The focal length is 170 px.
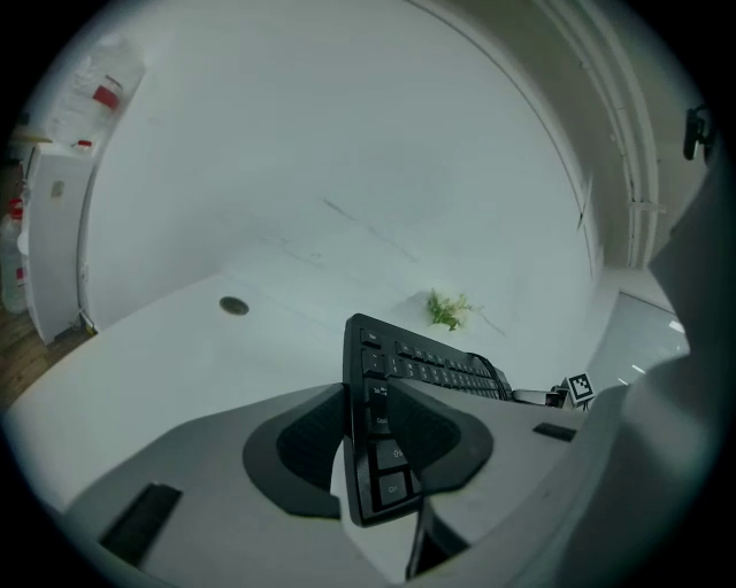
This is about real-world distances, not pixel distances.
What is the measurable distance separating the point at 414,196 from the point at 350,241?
235mm

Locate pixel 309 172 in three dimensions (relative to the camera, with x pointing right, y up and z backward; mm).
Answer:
(-158, 320, -388)

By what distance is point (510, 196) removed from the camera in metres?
0.54

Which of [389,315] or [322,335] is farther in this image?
[389,315]

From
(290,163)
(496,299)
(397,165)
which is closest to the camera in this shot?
(290,163)

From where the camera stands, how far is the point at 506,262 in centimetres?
61.5

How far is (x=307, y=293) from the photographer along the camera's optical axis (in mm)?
473

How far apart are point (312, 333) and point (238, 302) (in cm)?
20.2

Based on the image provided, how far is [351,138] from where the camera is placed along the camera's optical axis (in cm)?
38.0

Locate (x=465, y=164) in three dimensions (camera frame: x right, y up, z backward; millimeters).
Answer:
(323, 440, -464)

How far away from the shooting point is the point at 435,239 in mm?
516

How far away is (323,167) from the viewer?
39.1cm

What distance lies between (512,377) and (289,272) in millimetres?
1413

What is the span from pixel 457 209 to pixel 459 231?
2.88 inches

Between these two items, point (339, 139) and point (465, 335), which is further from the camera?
point (465, 335)

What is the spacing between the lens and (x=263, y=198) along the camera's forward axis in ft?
1.25

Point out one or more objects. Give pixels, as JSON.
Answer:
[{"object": "keyboard", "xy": [386, 439]}]

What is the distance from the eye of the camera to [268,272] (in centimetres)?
43.4
